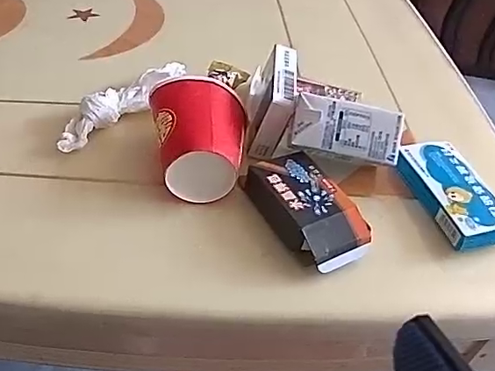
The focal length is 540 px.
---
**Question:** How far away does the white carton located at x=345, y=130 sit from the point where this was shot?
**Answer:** 38.9 centimeters.

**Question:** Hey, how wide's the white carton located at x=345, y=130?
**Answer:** 4.5 centimeters.

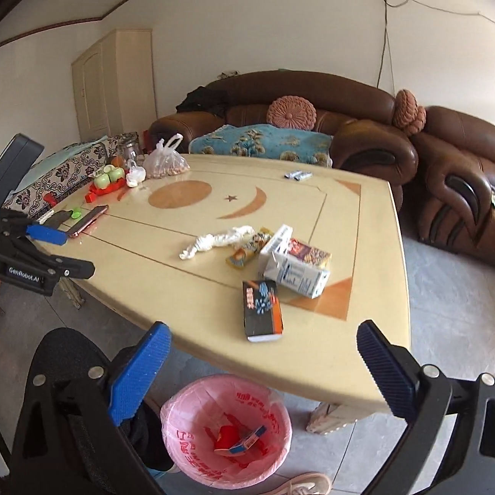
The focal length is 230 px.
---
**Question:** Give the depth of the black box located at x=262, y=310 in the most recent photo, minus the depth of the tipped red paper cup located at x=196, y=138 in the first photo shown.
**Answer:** -5.7 centimeters.

